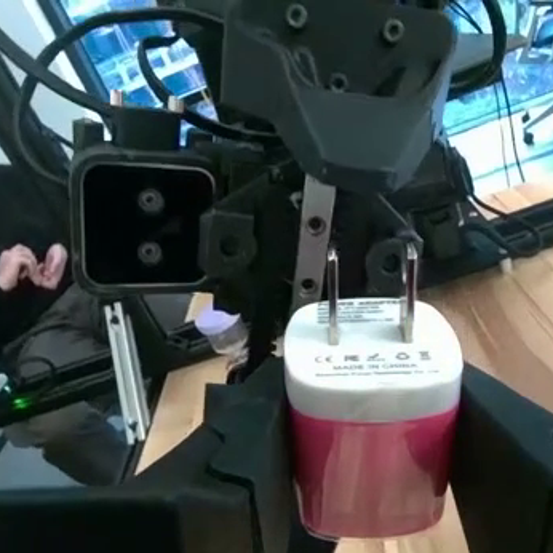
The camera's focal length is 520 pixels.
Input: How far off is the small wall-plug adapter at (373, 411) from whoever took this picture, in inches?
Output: 3.3in
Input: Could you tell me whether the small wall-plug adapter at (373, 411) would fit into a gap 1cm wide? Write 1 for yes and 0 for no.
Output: 0
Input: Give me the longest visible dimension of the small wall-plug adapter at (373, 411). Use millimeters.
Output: 45mm
